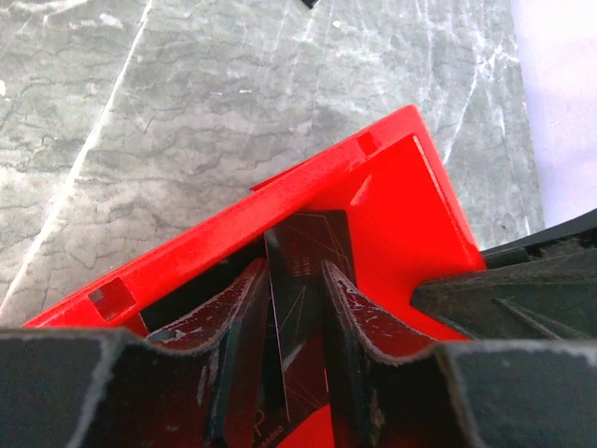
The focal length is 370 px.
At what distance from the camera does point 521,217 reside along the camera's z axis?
345 mm

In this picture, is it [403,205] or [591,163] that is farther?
[591,163]

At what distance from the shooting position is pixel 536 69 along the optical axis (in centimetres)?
41.2

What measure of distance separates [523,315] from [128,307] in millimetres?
134

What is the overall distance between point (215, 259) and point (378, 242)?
101mm

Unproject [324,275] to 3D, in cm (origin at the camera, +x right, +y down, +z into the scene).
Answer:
(0.9, 1.7, 12.7)

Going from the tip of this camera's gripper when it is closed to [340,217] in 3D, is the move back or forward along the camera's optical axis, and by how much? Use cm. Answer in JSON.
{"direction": "forward", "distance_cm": 1.9}

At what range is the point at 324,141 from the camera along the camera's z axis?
21.8 cm

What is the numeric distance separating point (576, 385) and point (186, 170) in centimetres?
16.2

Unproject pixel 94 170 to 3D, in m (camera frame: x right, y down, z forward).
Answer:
(-0.082, -0.023, 0.147)

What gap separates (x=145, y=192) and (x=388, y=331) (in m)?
0.121

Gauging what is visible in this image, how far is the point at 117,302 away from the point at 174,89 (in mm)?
126

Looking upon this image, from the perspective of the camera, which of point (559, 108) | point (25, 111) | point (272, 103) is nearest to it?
point (25, 111)

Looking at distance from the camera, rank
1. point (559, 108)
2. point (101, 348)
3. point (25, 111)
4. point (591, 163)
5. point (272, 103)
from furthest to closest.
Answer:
point (559, 108), point (591, 163), point (272, 103), point (25, 111), point (101, 348)

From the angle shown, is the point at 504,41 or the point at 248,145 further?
the point at 504,41

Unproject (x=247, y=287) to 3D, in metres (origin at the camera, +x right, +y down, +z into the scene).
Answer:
(-0.015, 0.019, 0.113)

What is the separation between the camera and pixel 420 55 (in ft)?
0.948

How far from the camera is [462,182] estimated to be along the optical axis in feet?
0.968

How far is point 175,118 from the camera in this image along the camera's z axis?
170 mm

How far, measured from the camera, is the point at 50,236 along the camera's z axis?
5.34 inches

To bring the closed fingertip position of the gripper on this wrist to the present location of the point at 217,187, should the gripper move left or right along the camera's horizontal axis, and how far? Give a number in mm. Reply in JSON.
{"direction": "left", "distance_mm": 40}

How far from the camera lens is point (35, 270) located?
0.132 m

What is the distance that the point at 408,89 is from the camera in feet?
0.895

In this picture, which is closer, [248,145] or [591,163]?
[248,145]

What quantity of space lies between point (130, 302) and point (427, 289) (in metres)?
0.121

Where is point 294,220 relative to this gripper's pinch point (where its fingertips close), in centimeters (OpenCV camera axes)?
(-0.3, -2.1, 0.8)

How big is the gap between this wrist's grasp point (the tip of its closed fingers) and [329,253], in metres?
0.021
